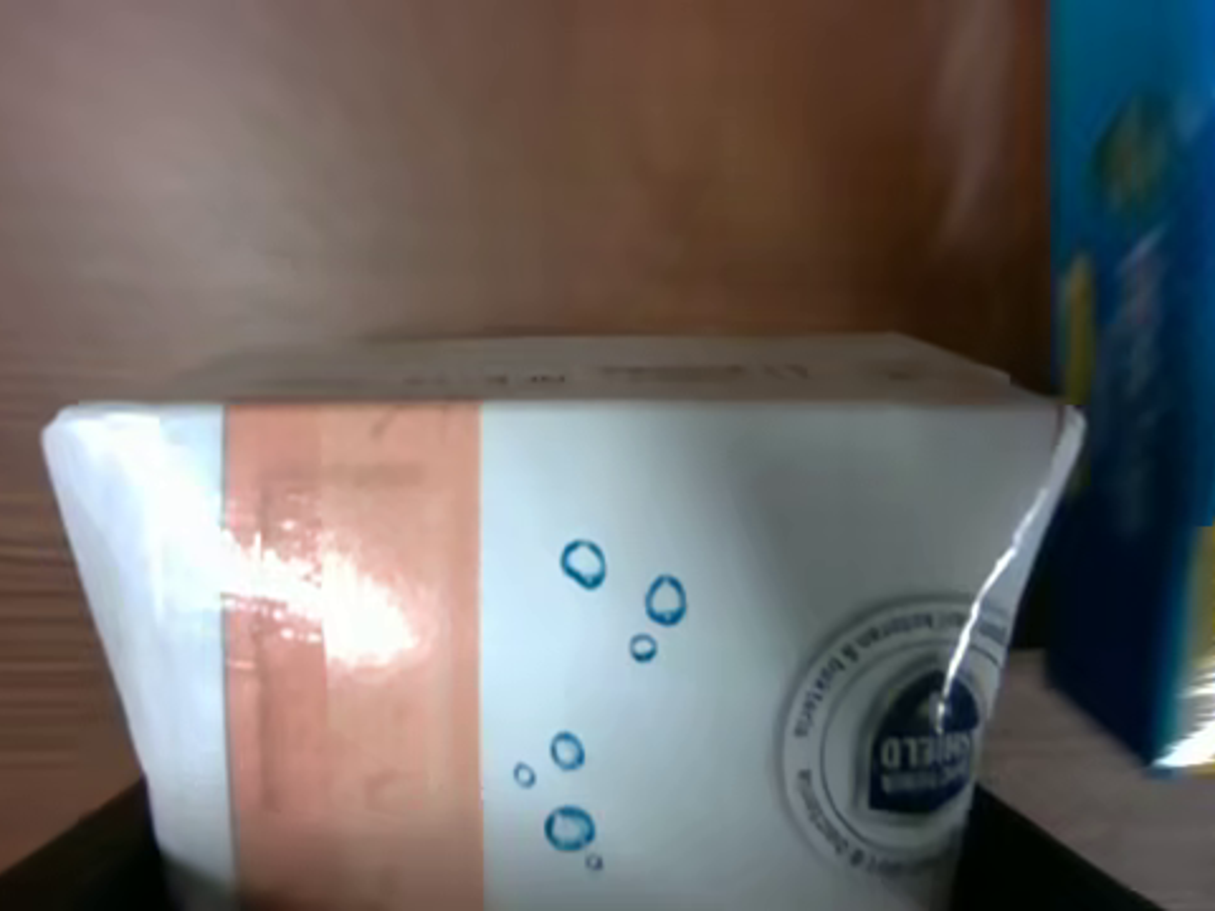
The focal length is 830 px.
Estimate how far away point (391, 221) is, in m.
0.119
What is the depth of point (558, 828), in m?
0.065
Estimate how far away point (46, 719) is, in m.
0.135
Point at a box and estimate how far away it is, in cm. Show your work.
Location: (555, 603)
Opposite edges: (97, 623), (1011, 623)
Span in pixels = 1011 - 97 = 914 px
Actual span ~ 7.2 cm
Depth = focal length * actual span / span in pixels = 830 * 7.2 / 914 = 6.5 cm
